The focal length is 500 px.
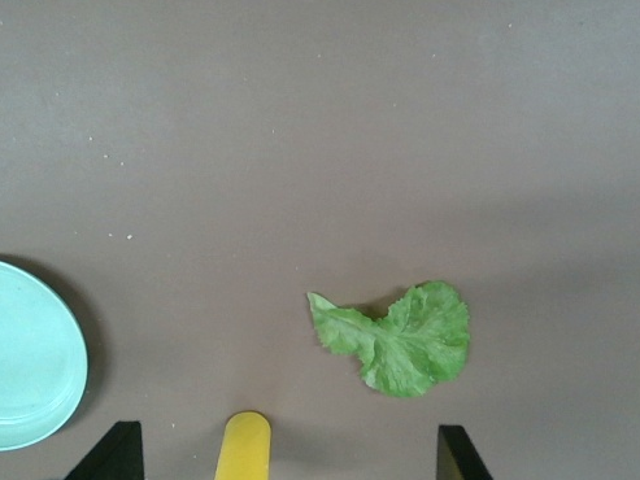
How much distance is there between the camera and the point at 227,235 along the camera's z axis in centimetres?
48.2

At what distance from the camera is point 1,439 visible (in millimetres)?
499

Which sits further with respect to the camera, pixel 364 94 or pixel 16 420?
pixel 16 420

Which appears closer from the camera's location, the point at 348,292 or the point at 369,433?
the point at 348,292

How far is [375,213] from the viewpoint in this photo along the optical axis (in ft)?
1.58

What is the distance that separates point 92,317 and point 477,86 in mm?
430

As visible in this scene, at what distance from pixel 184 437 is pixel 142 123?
0.32 m

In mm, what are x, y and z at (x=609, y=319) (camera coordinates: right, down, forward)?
(299, 83, 509)

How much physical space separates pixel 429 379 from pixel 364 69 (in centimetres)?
30.5

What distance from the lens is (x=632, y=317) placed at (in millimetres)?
509

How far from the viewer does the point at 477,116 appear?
46.6 cm

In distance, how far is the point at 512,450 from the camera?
537 millimetres

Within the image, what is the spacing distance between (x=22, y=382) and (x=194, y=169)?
10.99 inches

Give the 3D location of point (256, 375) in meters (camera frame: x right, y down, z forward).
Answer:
(-0.065, 0.139, 0.512)

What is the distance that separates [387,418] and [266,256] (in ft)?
0.71

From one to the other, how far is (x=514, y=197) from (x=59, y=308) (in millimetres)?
452

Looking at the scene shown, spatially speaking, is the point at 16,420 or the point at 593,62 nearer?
the point at 593,62

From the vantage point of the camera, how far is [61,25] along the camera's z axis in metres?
0.44

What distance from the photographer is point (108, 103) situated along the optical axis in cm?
45.6

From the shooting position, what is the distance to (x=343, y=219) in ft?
1.58

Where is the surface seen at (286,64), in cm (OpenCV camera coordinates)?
(-3.0, -15.7, 45.3)
